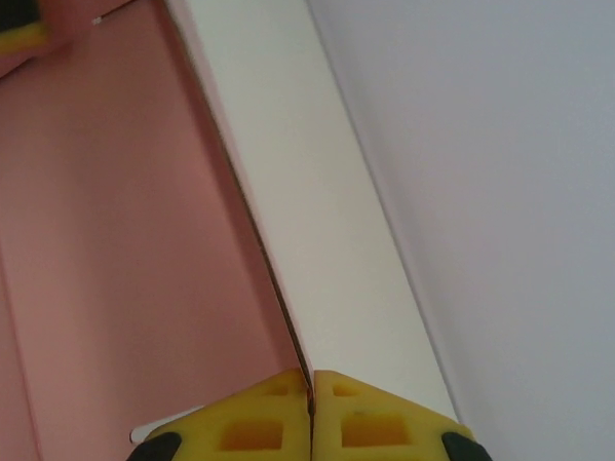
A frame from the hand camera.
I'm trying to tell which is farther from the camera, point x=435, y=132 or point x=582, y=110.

point x=435, y=132

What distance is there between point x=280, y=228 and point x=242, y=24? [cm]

25.8

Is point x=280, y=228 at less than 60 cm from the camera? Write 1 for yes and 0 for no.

1

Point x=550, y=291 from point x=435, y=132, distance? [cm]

24.1

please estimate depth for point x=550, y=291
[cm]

45.6

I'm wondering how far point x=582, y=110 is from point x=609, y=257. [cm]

15.9

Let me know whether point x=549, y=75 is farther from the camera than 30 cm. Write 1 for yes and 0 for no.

1

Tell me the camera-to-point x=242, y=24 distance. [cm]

47.1

